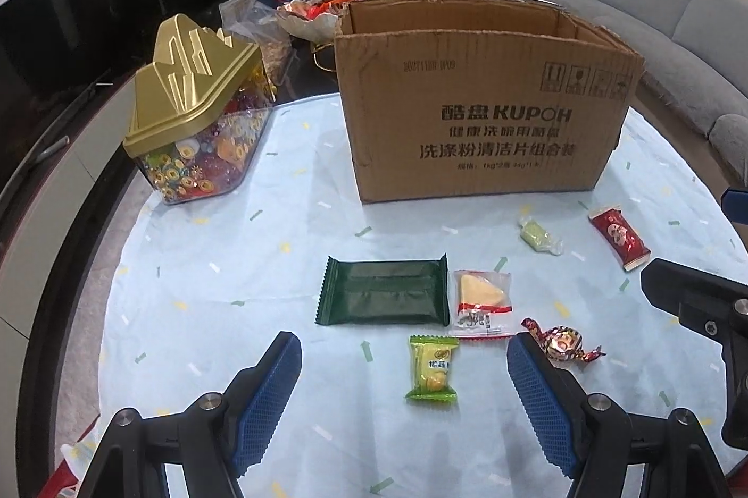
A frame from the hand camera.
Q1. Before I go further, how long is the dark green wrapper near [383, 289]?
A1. 91 mm

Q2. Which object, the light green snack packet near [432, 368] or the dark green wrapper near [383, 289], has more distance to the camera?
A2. the dark green wrapper

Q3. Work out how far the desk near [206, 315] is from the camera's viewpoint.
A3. 227 mm

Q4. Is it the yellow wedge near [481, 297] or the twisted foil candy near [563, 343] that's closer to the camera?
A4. the twisted foil candy

